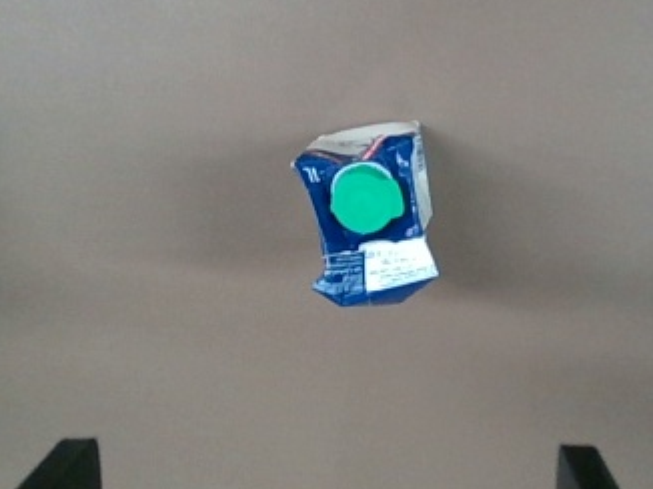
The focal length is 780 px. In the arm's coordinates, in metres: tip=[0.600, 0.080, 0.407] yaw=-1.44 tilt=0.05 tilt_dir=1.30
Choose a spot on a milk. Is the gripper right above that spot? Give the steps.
Milk: pixel (367, 219)
Where the gripper would land: (381, 259)
Error right in the picture ≈ -0.005 m
Error up in the picture ≈ 0.021 m
Picture right, in the arm's axes = (cos(yaw), sin(yaw)) = (cos(-1.44), sin(-1.44)) = (0.130, -0.991)
Picture up, in the arm's axes = (-sin(yaw), cos(yaw)) = (0.991, 0.130)
Move = error right × picture right + error up × picture up = -0.005 × (0.130, -0.991) + 0.021 × (0.991, 0.130) = (0.020, 0.008) m
New position = tip + move = (0.600, 0.080) + (0.020, 0.008) = (0.620, 0.088) m
Distance to move = √(0.020² + 0.008²) = 0.022 m
Lined up (within 0.02 m)? 0.022 ≥ 0.02, so no
